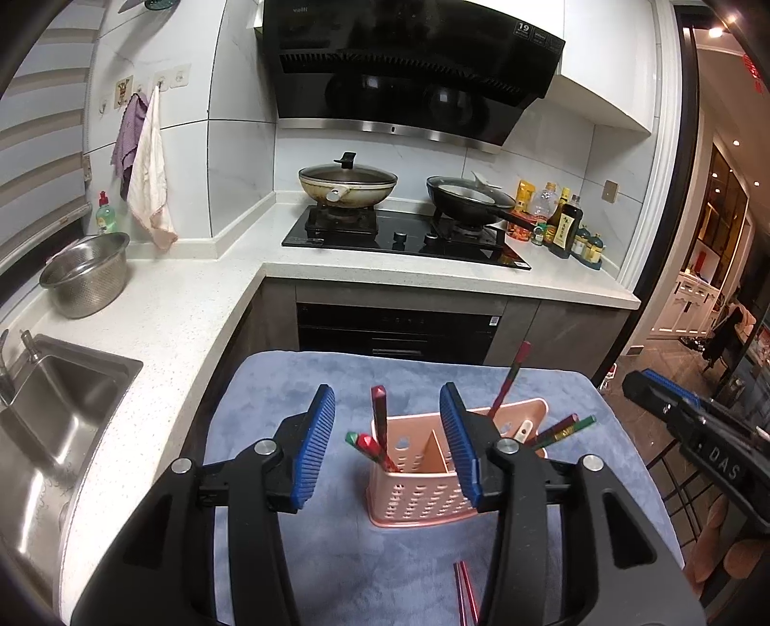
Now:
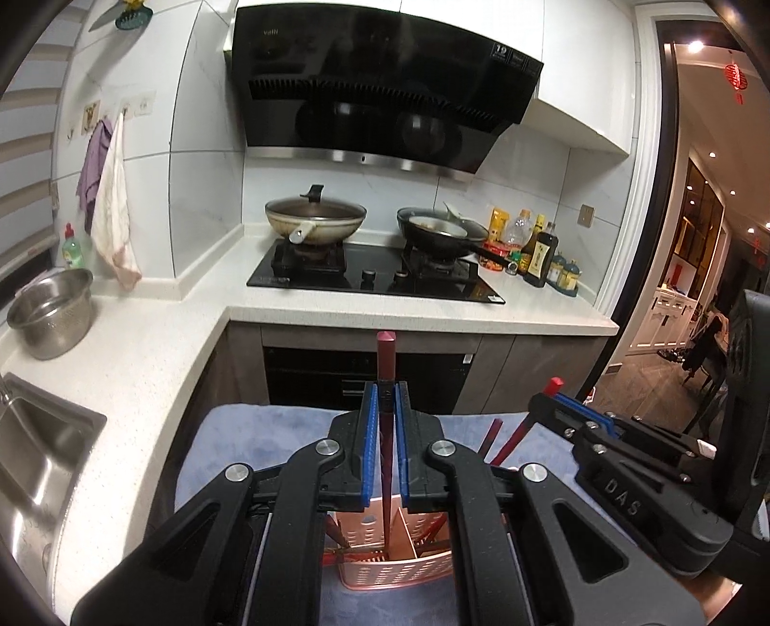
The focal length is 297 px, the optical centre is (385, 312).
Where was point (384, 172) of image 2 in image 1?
[413, 142]
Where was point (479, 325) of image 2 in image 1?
[506, 287]
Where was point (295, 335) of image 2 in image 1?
[328, 292]
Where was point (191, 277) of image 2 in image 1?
[227, 237]
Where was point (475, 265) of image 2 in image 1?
[502, 233]
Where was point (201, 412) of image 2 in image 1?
[235, 361]
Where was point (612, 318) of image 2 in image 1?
[634, 293]
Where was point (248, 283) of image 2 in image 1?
[283, 243]
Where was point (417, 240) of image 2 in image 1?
[447, 206]
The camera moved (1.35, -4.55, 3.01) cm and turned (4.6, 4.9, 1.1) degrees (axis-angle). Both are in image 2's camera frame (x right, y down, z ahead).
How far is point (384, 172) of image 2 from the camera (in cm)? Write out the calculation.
Match in image 1: (413, 142)
Lens distortion: too large to triangulate
Depth ~ 107.5 cm
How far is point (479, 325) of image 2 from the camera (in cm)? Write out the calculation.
Match in image 1: (506, 287)
Lens distortion: too large to triangulate
Depth ~ 76.5 cm
